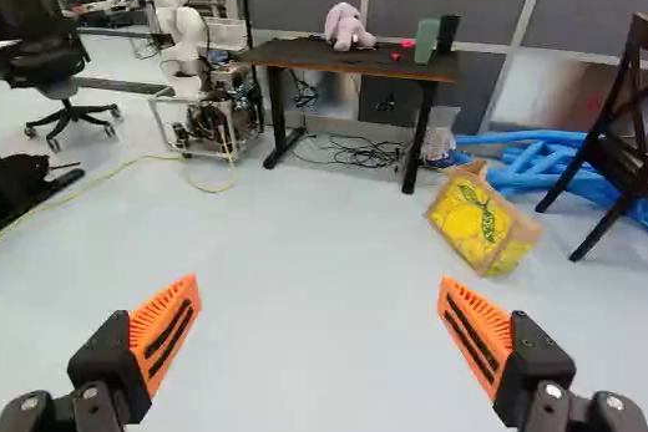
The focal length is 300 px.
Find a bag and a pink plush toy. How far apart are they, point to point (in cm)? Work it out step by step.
Bag: pixel (470, 213), depth ≈ 129.0 cm
Pink plush toy: pixel (345, 30), depth ≈ 151.7 cm
Difference in the image plane ≈ 107.8 cm
Depth difference = 151.7 - 129.0 = 22.7 cm
Distance = √(difference in the image plane² + depth difference²) = √(107.8² + 22.7²) = 110.2 cm
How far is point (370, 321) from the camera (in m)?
1.085
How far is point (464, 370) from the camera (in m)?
0.955
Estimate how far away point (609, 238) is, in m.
1.411
